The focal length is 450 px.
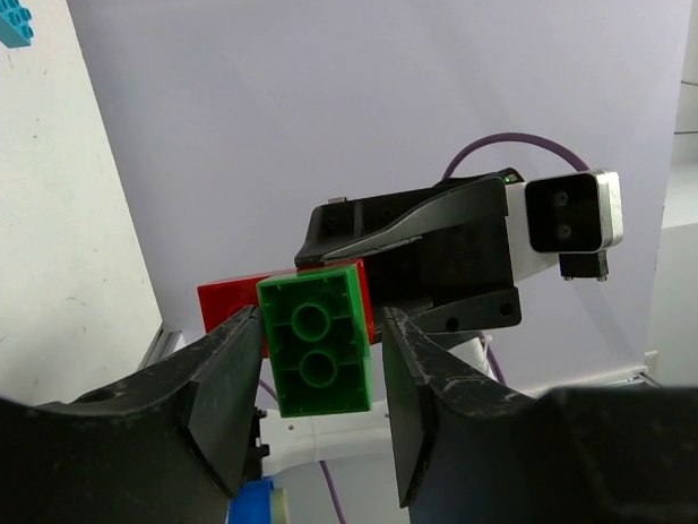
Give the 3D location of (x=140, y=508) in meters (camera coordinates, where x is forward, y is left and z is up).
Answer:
(0.064, 0.031, -0.037)

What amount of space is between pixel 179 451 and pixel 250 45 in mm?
688

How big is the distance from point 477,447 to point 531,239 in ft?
0.74

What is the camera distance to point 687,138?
43.28 inches

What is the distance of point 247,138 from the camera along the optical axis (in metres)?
0.69

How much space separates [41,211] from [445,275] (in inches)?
15.17

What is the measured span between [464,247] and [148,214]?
0.60m

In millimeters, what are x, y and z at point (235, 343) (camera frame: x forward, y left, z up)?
(111, 28, -20)

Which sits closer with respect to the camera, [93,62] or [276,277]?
[276,277]

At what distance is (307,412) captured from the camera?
0.15 meters

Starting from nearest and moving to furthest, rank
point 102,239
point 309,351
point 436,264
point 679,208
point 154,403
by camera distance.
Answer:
point 154,403, point 309,351, point 436,264, point 102,239, point 679,208

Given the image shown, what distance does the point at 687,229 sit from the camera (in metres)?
0.89

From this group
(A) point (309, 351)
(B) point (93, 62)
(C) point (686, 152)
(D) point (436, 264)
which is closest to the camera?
(A) point (309, 351)

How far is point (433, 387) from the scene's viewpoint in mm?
79

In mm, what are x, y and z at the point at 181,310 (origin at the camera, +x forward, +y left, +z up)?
(763, 292, -85)

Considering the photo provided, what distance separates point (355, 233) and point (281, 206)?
54.0cm

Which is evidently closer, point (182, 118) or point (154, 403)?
point (154, 403)

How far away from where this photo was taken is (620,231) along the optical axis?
0.24 meters

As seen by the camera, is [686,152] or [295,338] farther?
[686,152]

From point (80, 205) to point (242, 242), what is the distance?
28.2 cm

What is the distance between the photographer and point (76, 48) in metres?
0.56

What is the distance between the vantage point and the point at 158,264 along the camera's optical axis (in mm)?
730

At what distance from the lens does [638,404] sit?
0.109ft
